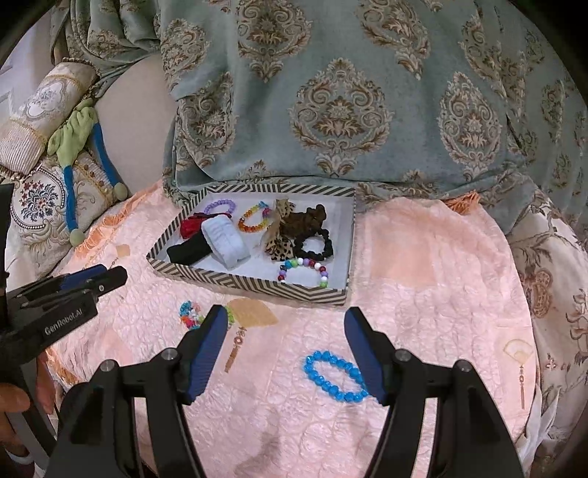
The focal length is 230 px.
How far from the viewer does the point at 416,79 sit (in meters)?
0.263

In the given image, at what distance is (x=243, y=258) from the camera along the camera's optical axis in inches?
13.57

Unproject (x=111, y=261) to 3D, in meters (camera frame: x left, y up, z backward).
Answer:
(0.399, -0.024, -0.409)

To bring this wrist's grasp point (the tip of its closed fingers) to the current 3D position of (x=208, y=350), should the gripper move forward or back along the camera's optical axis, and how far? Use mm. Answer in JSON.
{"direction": "back", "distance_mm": 44}

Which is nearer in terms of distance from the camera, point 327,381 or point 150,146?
point 327,381

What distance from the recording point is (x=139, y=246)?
0.431 metres

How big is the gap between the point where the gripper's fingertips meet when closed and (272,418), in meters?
0.135

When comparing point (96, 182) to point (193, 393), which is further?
point (96, 182)

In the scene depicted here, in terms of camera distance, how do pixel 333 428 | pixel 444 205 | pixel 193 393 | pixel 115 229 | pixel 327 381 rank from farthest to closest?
pixel 115 229 → pixel 444 205 → pixel 327 381 → pixel 333 428 → pixel 193 393

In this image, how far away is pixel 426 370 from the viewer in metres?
0.064

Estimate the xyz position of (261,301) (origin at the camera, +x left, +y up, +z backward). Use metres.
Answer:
(0.031, -0.067, -0.291)

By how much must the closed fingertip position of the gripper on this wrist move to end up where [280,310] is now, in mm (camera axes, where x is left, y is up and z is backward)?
(6, -39, -148)

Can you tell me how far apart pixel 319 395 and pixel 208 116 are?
23.44 inches

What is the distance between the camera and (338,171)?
42.3 centimetres

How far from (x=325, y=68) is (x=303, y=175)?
249 mm

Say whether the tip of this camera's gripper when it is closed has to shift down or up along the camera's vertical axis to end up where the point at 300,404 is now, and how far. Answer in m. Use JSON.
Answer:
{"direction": "down", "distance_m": 0.114}

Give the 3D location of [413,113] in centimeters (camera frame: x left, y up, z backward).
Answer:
(-24.6, 26.1, -31.6)

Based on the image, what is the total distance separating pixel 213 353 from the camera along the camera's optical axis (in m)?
0.090

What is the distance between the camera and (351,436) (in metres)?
0.150

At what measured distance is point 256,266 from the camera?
336 millimetres

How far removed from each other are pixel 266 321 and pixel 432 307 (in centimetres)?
21.6

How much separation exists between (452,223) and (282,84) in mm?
436

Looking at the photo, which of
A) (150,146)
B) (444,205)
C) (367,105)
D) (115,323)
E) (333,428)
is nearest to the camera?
(333,428)

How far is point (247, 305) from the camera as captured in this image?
289 mm

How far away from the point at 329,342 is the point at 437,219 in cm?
27.5

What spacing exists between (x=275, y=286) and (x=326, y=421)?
16.6 centimetres

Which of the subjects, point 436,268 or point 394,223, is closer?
point 436,268
